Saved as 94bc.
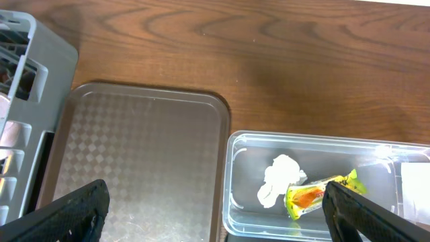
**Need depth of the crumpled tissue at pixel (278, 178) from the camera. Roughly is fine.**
35 cm

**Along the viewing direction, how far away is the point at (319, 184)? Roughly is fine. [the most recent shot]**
35 cm

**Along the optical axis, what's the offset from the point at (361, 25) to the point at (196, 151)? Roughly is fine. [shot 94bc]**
-6 cm

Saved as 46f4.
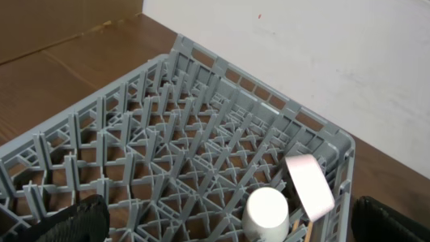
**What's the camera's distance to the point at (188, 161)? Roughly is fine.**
49 cm

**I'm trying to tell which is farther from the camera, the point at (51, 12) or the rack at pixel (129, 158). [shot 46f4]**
the point at (51, 12)

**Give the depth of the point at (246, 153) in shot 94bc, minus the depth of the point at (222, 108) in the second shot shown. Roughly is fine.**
-21 cm

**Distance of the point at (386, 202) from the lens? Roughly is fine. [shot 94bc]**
37 cm

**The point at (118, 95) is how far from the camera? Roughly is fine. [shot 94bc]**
41 cm

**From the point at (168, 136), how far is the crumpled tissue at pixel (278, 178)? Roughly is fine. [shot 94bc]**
20 cm

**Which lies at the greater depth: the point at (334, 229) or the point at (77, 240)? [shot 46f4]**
the point at (334, 229)

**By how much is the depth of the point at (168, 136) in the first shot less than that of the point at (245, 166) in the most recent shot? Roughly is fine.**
13 cm

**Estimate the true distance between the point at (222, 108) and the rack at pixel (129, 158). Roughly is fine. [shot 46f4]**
24 cm

